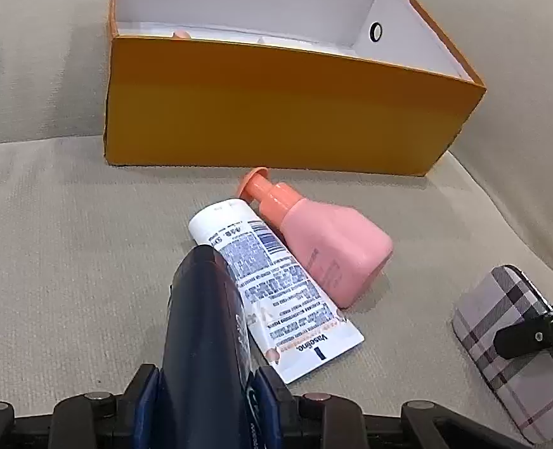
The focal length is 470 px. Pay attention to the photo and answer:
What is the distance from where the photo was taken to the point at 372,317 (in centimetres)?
27.9

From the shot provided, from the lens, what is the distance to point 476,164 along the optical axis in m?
0.520

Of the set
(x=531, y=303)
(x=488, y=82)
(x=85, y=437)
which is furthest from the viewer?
(x=488, y=82)

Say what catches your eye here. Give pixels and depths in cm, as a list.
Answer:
- dark blue shampoo bottle (207, 367): 12.7 cm
- orange box (274, 120): 33.8 cm

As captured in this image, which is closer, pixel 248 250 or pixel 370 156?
pixel 248 250

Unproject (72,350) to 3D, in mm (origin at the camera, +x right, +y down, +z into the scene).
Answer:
(-100, 62, 214)

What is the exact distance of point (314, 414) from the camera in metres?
0.103

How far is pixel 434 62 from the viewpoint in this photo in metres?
0.419

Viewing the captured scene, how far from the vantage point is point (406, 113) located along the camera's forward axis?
0.362 meters

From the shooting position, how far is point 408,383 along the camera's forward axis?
24.8 cm

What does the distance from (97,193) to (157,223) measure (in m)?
0.052

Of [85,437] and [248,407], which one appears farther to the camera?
[248,407]

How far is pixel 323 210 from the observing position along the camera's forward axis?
278mm

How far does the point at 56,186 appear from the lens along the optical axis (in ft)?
1.007

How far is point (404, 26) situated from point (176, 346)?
0.438 metres

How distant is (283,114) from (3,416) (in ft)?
0.950

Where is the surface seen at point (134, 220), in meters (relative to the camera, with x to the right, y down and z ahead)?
(-0.091, -0.003, 0.297)

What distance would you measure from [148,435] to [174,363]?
29 mm
